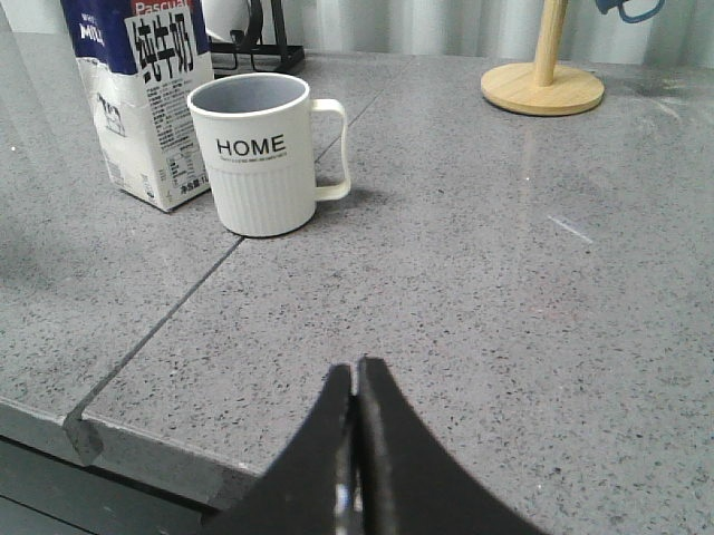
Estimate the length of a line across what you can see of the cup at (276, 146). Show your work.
Real size ≈ 11.6 cm
Edge pixels: (257, 74), (299, 227)
Size in pixels = √((299 − 257)² + (227 − 74)²) = 159 px
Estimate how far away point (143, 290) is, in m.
0.36
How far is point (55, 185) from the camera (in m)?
0.49
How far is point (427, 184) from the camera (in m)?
0.46
